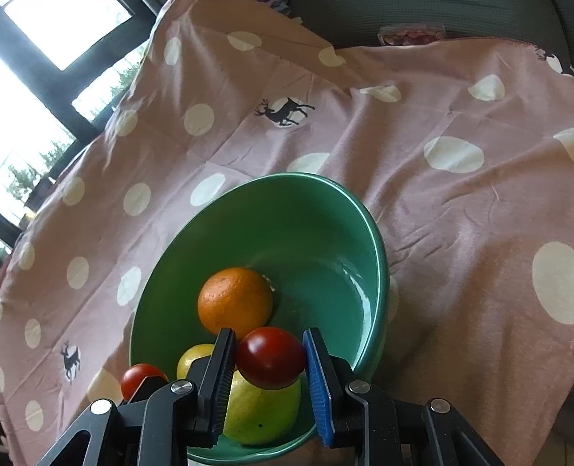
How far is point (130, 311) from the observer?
33.1cm

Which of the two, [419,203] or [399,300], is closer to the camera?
[399,300]

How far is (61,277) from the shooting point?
422 millimetres

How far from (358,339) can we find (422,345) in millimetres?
43

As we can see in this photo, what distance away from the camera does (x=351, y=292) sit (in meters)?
0.190

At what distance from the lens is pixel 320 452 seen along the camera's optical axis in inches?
5.12

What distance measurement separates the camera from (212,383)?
0.242 feet

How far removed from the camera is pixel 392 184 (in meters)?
0.252

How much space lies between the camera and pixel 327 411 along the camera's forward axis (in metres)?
0.066

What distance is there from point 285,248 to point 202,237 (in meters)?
0.074

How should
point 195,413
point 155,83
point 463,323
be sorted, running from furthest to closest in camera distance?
point 155,83, point 463,323, point 195,413

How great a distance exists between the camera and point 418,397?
0.128m

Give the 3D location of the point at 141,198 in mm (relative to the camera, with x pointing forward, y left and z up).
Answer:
(473, 278, 73)

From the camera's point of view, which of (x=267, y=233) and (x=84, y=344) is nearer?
(x=267, y=233)

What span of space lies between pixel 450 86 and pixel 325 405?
0.462 meters

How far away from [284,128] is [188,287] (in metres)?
0.312

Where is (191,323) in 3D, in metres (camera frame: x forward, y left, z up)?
(0.221, 0.084, -0.079)

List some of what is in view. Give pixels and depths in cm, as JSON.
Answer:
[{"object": "bowl", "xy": [378, 249], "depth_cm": 12.2}, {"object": "orange", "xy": [235, 301], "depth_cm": 19.4}]
